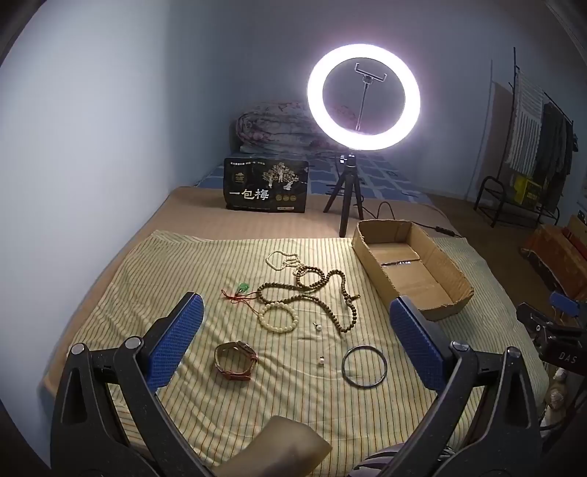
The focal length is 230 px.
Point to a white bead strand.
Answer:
(283, 259)

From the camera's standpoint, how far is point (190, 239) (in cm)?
49.1

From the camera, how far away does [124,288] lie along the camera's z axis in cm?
34.1

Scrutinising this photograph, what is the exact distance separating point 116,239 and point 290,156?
3.249 feet

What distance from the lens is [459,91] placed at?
1.292 meters

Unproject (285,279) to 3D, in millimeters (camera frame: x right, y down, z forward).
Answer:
(-17, 90, 417)

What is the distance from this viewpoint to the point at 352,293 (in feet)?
1.295

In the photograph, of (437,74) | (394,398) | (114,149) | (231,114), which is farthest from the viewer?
(437,74)

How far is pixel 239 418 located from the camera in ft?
0.661

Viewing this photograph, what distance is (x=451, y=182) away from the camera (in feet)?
5.831

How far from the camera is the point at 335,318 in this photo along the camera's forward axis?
342 mm

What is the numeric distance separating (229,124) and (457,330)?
1.335 meters

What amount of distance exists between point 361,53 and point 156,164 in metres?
0.624

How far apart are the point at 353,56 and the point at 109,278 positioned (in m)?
0.705

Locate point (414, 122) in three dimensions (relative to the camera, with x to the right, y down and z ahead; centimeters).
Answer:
(26.9, -24.5, 41.1)

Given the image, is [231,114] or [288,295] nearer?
[288,295]

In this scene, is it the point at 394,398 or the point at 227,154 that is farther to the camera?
the point at 227,154

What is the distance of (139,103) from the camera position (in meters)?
0.416

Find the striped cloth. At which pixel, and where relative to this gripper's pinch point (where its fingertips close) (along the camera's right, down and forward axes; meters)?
(165, 264), offset (-0.268, 0.034, 0.282)
